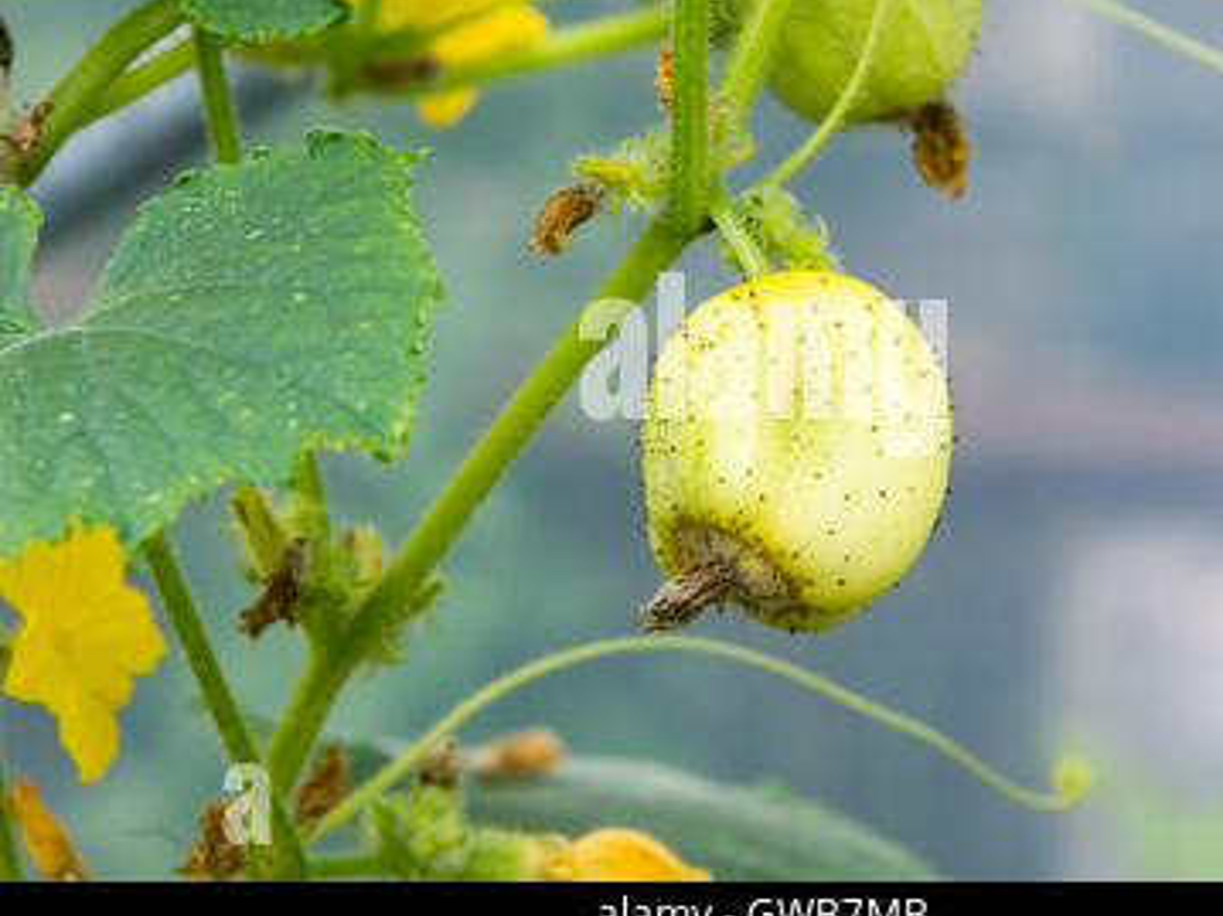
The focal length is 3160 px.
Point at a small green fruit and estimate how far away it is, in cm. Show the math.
Pixel: (792, 451)
Opposite edges: (744, 607), (849, 277)
Apparent span = √((849 - 744)² + (607 - 277)²) = 346 px
Physical span ≈ 5.8 cm
Distance = focal length · physical span / apparent span = 3160 · 5.8 / 346 = 53.0 cm
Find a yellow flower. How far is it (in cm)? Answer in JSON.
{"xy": [451, 8], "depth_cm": 78.3}
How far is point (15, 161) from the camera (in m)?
0.606
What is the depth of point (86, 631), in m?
0.601
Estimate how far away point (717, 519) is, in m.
0.529
